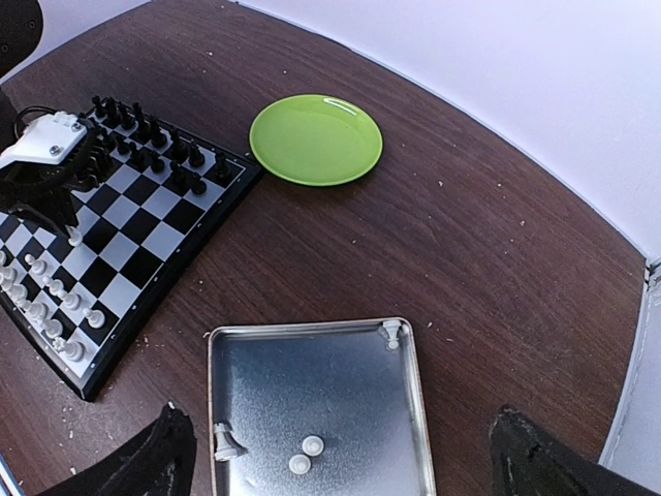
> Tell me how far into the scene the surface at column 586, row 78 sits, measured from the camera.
~342 millimeters
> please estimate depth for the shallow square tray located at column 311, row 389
~264 millimeters
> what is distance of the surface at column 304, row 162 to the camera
~374 millimeters
